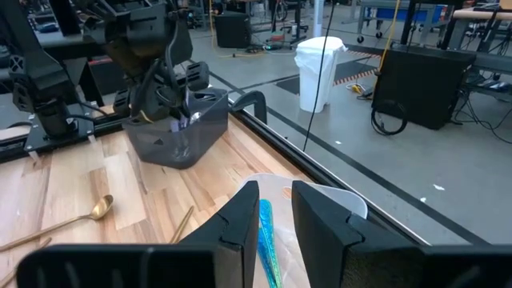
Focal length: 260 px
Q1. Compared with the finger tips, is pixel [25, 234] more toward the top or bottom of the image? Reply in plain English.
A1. Pixel [25, 234] is closer to the bottom edge than the finger tips.

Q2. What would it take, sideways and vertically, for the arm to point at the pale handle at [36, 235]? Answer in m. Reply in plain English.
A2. The move is 0.315 meters left and 0.187 meters down.

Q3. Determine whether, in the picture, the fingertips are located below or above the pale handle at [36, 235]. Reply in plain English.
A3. In the picture, the fingertips are above the pale handle at [36, 235].

